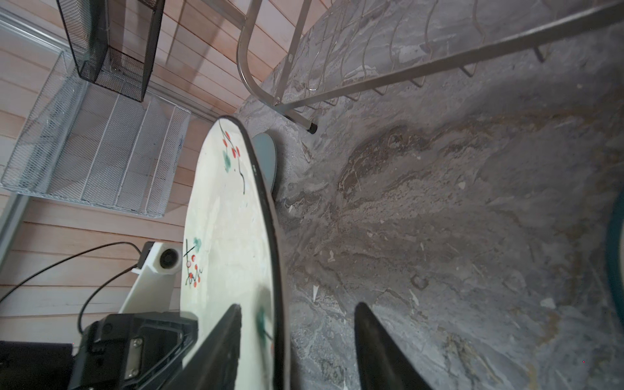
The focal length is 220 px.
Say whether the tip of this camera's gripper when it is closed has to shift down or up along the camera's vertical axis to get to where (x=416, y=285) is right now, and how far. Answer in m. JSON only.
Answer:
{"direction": "down", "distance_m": 0.027}

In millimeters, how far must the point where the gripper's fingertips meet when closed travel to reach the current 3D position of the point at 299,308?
225

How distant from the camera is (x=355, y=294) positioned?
9.28 inches

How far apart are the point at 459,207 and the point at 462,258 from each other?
3.9 cm

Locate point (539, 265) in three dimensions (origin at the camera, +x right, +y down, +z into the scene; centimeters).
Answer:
(15.5, 4.4, 13.9)

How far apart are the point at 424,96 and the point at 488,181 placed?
0.347 ft

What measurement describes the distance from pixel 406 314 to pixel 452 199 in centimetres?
10.2

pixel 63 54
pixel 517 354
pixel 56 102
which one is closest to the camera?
pixel 517 354

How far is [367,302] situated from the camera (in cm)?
22.2

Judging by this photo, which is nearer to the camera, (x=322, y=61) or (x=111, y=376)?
(x=111, y=376)

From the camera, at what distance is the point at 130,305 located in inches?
9.07

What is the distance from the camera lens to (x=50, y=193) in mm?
524

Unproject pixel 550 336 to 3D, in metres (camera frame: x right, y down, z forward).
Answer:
(0.150, 0.080, 0.129)

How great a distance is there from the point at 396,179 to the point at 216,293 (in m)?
0.196

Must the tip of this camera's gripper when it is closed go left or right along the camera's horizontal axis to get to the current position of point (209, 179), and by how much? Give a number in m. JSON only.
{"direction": "left", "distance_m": 0.072}

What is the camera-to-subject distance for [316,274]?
0.286 meters

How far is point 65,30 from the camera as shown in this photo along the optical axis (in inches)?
15.89

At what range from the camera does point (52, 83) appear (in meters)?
0.545

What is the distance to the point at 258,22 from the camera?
1.649 feet

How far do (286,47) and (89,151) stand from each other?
569mm

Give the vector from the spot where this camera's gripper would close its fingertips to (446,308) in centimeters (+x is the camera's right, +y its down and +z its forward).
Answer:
(11.9, 3.6, 7.6)

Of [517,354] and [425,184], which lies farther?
[425,184]

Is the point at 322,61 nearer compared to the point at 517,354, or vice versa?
the point at 517,354

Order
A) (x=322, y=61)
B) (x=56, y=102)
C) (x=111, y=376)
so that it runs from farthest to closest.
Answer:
(x=56, y=102)
(x=322, y=61)
(x=111, y=376)

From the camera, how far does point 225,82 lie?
2.284 feet

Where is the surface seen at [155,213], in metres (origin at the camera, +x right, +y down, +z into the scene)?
(-0.395, 0.058, 0.611)

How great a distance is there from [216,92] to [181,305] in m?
0.693
